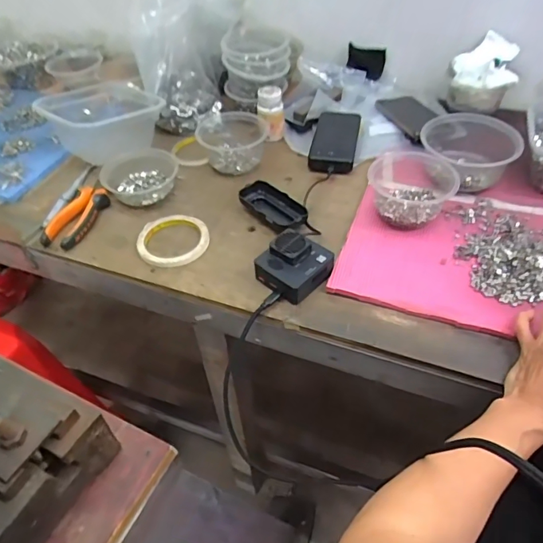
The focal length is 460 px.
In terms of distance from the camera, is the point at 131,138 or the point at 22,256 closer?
the point at 22,256

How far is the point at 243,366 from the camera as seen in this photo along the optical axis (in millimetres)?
1053

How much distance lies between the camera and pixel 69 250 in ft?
2.074

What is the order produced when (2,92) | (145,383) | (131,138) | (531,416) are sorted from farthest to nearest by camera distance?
1. (145,383)
2. (2,92)
3. (131,138)
4. (531,416)

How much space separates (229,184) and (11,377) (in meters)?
0.416

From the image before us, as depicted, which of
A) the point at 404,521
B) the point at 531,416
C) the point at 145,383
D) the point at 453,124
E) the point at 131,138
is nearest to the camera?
the point at 404,521

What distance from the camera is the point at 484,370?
48.2 centimetres

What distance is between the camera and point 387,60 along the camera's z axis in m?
0.964

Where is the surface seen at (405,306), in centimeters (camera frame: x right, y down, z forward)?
(15.6, 4.1, 53.5)

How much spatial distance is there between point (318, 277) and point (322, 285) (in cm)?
1.3

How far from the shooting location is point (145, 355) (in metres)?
1.362

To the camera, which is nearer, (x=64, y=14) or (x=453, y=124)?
(x=453, y=124)

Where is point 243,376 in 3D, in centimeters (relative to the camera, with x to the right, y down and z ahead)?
(-6.5, 24.3, 106.6)

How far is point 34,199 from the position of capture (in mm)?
718

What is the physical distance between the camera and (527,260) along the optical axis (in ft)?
1.828

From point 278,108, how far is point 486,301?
1.548ft

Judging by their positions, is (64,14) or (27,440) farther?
(64,14)

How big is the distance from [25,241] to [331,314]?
434 millimetres

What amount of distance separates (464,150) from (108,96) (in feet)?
2.058

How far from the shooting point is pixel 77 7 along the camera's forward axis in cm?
117.8

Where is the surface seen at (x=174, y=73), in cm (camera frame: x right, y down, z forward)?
(-17.4, -35.7, 82.6)

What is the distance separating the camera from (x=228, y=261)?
617 mm
